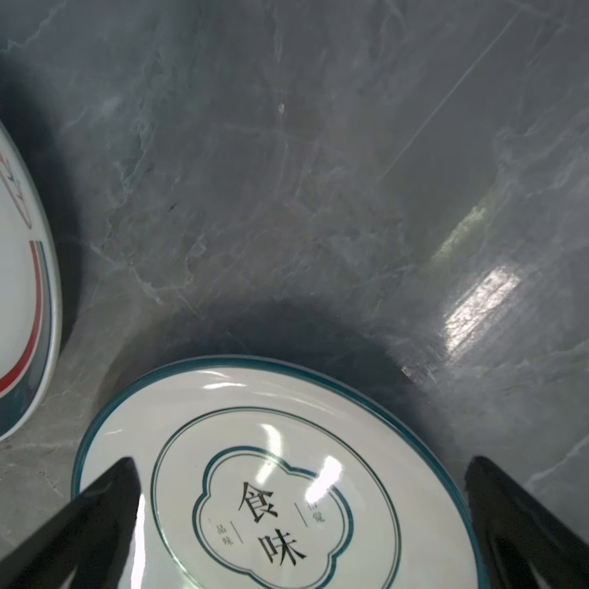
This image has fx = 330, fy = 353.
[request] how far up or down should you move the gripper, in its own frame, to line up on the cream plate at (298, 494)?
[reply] down 2.9 in
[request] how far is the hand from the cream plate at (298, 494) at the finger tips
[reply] 3.4 in
